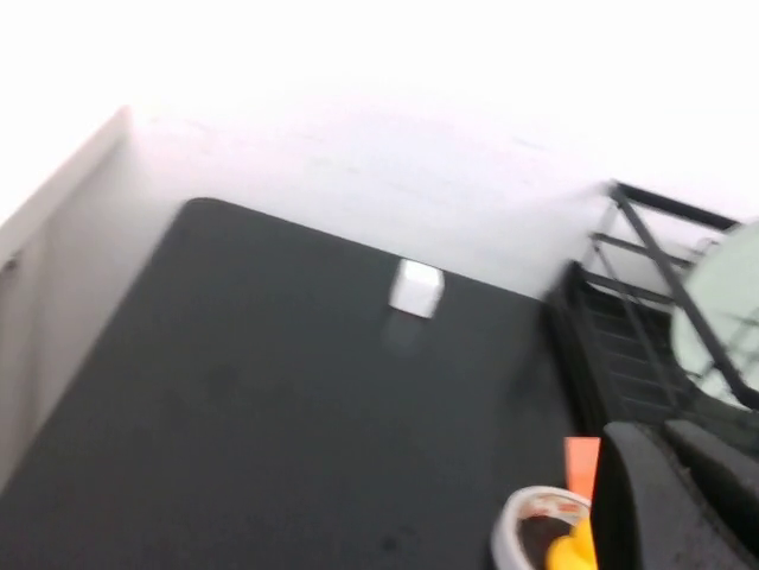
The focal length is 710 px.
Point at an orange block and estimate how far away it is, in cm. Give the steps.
Position in the image: (581, 450)
Edge pixels: (582, 437), (582, 495)
Size in pixels = 495 - 437 = 58 px
True size ≈ 4.0 cm
Distance from the camera = focal length · true size / size in pixels = 710 · 4.0 / 58 = 49.0 cm
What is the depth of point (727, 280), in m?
0.611
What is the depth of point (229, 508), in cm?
40.3
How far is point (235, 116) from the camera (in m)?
0.680
